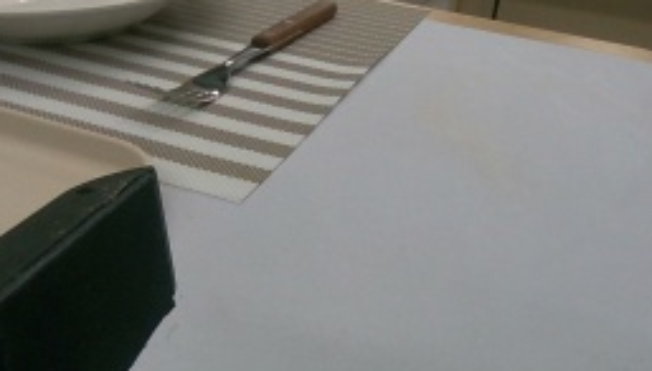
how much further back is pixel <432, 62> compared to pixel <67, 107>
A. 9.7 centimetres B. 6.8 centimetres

B. 6.8 centimetres

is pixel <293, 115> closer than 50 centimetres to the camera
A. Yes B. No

A. Yes

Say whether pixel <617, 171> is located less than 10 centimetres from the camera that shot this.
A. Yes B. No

B. No

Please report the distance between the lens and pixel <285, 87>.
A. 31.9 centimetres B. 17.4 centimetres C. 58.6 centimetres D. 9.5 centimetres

A. 31.9 centimetres

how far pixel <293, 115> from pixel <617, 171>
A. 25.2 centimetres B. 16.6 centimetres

B. 16.6 centimetres

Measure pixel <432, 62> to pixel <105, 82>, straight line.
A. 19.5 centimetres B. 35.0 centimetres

A. 19.5 centimetres

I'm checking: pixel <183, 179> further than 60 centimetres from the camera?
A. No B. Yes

A. No

